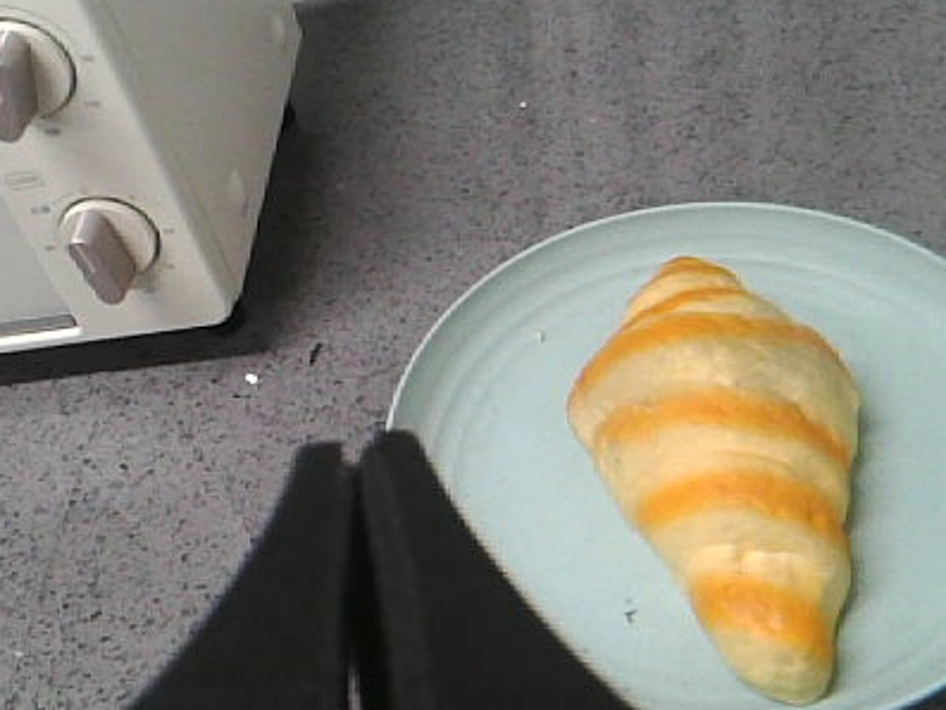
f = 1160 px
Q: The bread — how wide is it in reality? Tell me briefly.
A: About 7.7 cm.
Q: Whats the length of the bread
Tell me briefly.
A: I make the bread about 11.5 cm.
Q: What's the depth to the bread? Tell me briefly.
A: 33.7 cm or so.
